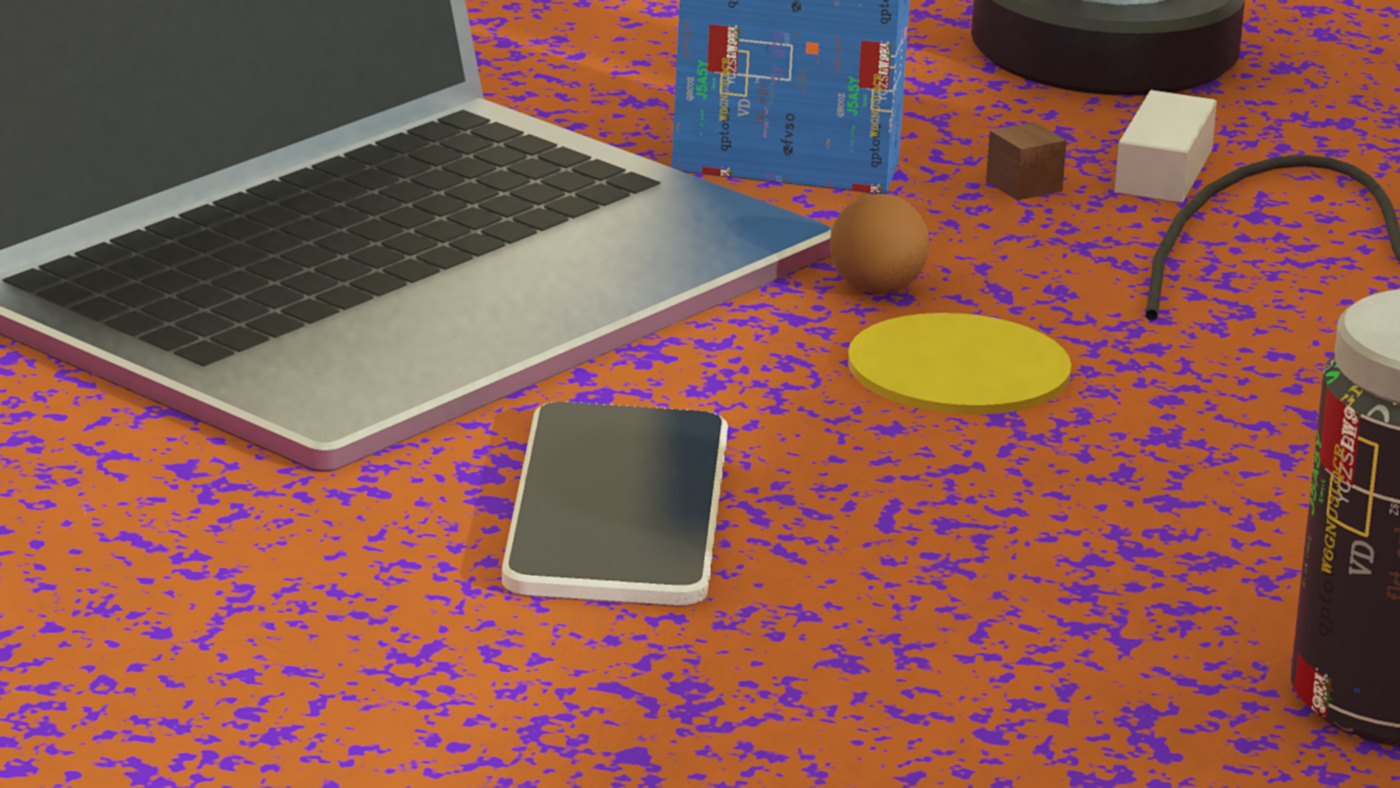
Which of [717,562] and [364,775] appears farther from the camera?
[717,562]

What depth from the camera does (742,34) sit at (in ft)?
6.843

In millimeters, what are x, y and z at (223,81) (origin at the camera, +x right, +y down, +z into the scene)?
(-194, -127, 2040)

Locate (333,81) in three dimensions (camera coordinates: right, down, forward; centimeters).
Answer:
(-15.2, -13.0, 208.6)

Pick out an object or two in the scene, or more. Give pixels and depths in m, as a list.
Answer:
- ball (879,243): 1.985 m
- box (1165,146): 2.104 m

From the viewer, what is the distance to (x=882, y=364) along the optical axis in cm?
193.7

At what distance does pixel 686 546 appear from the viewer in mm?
1776

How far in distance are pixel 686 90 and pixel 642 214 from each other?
82mm

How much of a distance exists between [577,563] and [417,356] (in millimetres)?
174

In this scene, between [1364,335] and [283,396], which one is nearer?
[1364,335]

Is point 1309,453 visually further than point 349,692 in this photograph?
Yes

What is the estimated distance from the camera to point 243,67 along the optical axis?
2048 mm

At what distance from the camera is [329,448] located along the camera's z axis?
72.08 inches

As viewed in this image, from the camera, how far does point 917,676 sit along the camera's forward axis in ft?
5.618

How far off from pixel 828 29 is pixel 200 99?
10.30 inches

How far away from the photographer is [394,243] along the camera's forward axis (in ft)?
6.561

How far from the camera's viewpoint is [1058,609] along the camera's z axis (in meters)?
1.763

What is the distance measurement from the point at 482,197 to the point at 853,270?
6.40 inches
